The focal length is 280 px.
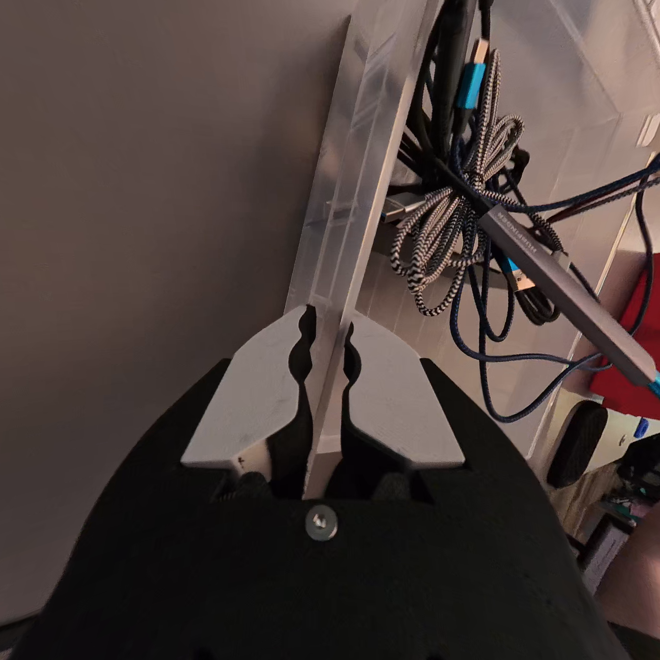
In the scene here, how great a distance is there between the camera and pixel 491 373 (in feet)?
0.940

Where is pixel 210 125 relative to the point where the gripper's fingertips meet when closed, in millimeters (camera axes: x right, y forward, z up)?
(-67, 13, 106)

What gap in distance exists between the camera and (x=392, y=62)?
0.395 feet

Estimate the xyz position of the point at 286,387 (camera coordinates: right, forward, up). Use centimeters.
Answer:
(-1.3, 8.3, -1.7)

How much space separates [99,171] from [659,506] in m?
0.828

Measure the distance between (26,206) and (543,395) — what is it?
352mm

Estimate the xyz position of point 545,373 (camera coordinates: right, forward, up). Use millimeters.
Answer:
(193, 248, -39)

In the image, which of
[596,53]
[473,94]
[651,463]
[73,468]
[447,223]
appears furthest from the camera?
[651,463]

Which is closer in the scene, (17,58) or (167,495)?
(167,495)

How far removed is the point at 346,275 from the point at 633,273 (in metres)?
0.635

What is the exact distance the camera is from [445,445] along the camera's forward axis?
0.220 ft

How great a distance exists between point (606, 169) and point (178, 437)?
1.184 feet

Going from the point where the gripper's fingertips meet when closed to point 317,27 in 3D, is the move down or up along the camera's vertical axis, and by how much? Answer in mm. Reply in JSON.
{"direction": "up", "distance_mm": 174}

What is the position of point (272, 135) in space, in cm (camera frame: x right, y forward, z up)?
(-3.6, 17.2, 12.1)

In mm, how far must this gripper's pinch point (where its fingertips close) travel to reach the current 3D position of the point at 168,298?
102

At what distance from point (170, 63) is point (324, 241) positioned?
0.119 metres

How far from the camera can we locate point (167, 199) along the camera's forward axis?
15.6cm

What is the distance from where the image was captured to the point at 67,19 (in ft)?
0.404

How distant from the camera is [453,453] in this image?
0.065m

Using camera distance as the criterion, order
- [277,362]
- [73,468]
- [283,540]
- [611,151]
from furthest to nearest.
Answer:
[611,151] > [73,468] > [277,362] > [283,540]

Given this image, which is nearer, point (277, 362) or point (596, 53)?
point (277, 362)

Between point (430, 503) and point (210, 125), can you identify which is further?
point (210, 125)

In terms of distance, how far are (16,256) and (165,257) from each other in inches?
2.47

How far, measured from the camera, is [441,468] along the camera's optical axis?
0.063 metres

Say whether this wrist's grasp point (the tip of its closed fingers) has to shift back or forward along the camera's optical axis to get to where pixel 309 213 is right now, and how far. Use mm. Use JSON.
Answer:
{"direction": "forward", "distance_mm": 41}

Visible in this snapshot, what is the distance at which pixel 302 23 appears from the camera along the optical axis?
0.164 metres

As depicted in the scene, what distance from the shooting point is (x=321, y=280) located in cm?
14.7
